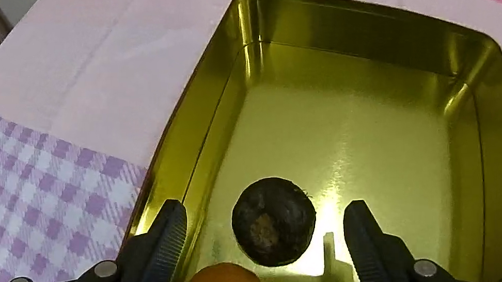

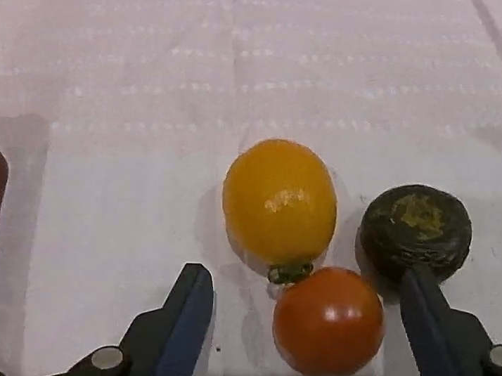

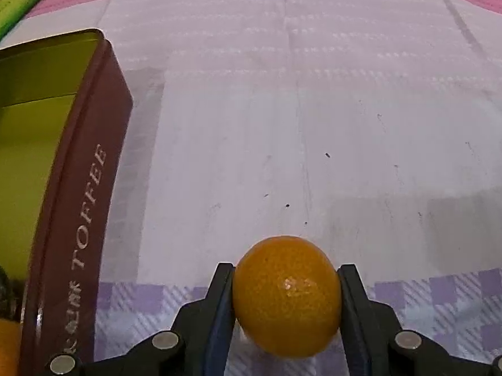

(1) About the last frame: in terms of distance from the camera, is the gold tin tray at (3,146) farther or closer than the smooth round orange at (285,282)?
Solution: farther
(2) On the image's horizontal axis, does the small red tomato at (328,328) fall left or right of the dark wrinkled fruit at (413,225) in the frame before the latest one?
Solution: left
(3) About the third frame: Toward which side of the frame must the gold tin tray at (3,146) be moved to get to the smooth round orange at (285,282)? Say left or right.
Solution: right
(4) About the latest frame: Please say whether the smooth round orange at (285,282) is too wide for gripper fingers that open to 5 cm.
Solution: nope
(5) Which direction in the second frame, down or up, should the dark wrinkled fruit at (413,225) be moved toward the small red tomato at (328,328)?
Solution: down
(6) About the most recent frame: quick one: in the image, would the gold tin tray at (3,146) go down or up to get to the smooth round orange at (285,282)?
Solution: down
